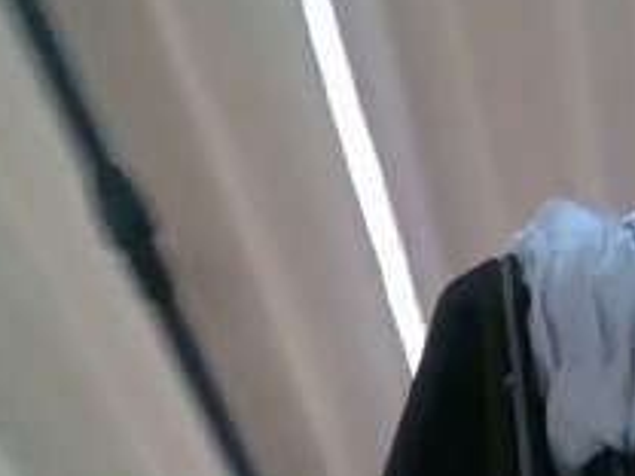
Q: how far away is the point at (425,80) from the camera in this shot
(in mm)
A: 849mm
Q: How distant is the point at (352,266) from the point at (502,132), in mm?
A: 182mm
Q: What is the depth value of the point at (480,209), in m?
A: 0.937m
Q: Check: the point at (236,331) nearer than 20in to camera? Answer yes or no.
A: no
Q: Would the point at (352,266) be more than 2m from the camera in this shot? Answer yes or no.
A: no
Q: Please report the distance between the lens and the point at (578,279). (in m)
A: 0.112m
